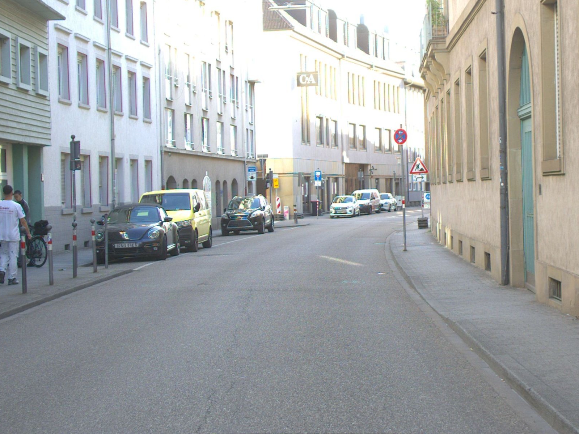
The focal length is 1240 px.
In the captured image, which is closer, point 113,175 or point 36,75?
point 36,75

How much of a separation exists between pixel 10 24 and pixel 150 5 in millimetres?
17956

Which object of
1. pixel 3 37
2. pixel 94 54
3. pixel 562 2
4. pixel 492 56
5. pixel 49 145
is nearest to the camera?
pixel 562 2

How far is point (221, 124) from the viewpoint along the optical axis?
58529mm

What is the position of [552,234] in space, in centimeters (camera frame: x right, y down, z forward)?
(347, 23, 1635)

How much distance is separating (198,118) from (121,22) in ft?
39.3

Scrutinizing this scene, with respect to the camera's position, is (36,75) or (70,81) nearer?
(36,75)

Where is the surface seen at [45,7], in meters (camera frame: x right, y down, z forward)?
(-6.16, -5.27, 31.39)

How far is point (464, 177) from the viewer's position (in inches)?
1158

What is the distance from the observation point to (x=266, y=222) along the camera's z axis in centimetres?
5285

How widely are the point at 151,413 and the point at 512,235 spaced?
40.0 ft

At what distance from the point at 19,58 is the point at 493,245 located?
41.6 ft

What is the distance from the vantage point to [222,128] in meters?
58.6

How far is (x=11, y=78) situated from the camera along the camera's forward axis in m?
28.5

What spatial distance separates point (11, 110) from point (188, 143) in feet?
76.9

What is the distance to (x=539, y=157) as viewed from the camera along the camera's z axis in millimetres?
19061

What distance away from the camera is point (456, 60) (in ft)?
96.5

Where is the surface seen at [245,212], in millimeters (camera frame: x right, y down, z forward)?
(-1883, -183, 52944)

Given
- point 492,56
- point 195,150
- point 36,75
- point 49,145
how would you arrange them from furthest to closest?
point 195,150
point 49,145
point 36,75
point 492,56

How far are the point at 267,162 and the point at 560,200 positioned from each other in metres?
50.5

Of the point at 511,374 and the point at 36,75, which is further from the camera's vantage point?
the point at 36,75

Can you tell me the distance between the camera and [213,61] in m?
57.6

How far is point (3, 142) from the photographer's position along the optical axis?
2570cm
